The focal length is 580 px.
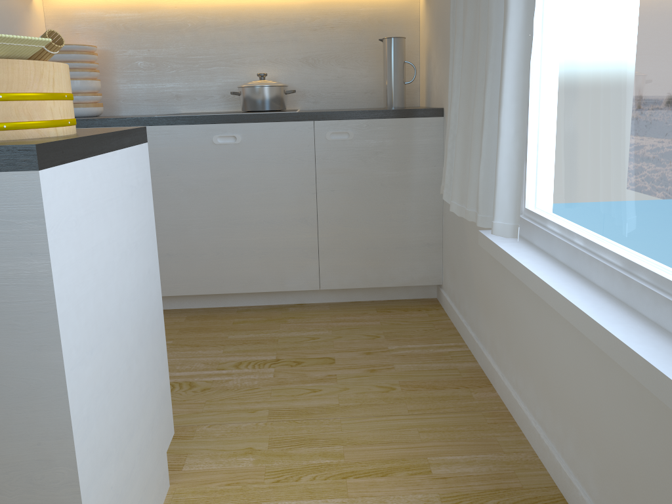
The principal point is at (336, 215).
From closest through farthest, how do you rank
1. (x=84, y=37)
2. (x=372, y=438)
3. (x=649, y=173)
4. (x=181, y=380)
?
(x=649, y=173), (x=372, y=438), (x=181, y=380), (x=84, y=37)

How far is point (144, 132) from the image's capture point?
1445mm

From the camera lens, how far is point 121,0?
10.1 ft

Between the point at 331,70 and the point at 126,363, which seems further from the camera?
the point at 331,70

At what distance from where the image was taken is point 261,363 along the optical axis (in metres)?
2.26

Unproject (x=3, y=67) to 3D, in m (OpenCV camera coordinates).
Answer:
(-0.57, -0.25, 0.99)

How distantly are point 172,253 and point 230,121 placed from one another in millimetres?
684

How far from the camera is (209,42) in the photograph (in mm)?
3136

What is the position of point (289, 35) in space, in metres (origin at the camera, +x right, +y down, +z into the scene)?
(-0.25, -0.98, 3.15)

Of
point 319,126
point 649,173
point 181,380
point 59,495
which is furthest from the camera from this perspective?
point 319,126

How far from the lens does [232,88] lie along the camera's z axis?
10.5 feet

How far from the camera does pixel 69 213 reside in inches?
38.8

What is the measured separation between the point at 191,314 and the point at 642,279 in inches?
83.2

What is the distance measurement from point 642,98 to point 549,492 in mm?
996

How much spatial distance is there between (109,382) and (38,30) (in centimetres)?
251

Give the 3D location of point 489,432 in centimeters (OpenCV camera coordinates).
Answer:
(46, 66, 176)

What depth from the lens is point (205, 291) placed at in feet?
9.17

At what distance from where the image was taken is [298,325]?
2636mm

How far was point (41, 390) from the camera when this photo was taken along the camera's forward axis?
3.11ft

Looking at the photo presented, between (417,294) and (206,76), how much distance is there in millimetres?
1627

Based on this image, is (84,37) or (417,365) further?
(84,37)

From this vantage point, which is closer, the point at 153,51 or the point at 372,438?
the point at 372,438

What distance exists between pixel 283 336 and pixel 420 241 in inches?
31.4
